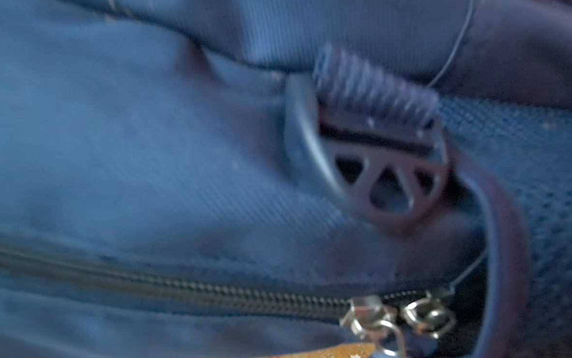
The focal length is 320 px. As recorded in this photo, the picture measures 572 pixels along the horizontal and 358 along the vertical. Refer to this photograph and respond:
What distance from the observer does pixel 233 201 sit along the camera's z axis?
6.5 centimetres

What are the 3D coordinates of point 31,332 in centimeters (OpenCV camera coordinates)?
(-5.8, 3.4, 8.2)

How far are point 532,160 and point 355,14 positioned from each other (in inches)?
2.00

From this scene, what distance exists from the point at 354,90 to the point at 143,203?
46 mm

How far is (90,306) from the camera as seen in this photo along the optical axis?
0.078 metres

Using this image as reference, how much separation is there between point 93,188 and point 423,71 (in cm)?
7.3

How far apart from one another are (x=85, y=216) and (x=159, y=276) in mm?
17

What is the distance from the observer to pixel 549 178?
62 millimetres

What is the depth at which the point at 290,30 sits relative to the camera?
0.076 meters

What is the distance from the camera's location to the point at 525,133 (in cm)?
7.3

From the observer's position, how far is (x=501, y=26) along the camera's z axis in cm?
7.5

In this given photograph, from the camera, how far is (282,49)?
75 mm

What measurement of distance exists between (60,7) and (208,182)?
0.045m

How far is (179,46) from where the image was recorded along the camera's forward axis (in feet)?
0.248

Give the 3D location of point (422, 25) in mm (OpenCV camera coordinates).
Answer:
(33, -34, 76)

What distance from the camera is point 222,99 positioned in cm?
7.2

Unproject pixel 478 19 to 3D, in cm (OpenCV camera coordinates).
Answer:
(4.7, -3.6, 7.5)

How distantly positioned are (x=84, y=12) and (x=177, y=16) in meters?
0.018
